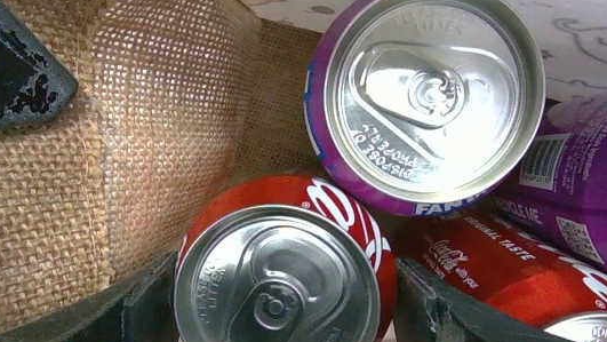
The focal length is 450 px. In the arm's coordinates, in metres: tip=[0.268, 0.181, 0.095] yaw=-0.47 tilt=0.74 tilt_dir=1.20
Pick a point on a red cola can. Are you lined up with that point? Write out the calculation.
Red cola can: pixel (287, 288)
Going straight down, the gripper lands at: (297, 259)
Error right in the picture ~ 0.002 m
Error up in the picture ~ 0.002 m
Picture right, in the arm's axes = (cos(yaw), sin(yaw)) = (cos(-0.47), sin(-0.47)) = (0.892, -0.453)
Picture up, in the arm's axes = (-sin(yaw), cos(yaw)) = (0.453, 0.892)
Move = error right * picture right + error up * picture up = 0.002 * (0.892, -0.453) + 0.002 * (0.453, 0.892) = (0.003, 0.001) m
Target = tip + move = (0.268, 0.181) + (0.003, 0.001) = (0.271, 0.182) m
Length of the move = sqrt(0.003**2 + 0.001**2) = 0.003 m
Lined up (within 0.02 m)? 0.003 < 0.02, so yes
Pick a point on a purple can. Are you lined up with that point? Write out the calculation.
Purple can: pixel (424, 100)
Going straight down, the gripper lands at: (297, 259)
Error right in the picture ~ 0.035 m
Error up in the picture ~ 0.048 m
Picture right, in the arm's axes = (cos(yaw), sin(yaw)) = (cos(-0.47), sin(-0.47)) = (0.892, -0.453)
Picture up, in the arm's axes = (-sin(yaw), cos(yaw)) = (0.453, 0.892)
Move = error right * picture right + error up * picture up = 0.035 * (0.892, -0.453) + 0.048 * (0.453, 0.892) = (0.053, 0.027) m
Target = tip + move = (0.268, 0.181) + (0.053, 0.027) = (0.321, 0.208) m
Length of the move = sqrt(0.053**2 + 0.027**2) = 0.059 m
Lined up (within 0.02 m)? 0.059 >= 0.02, so no
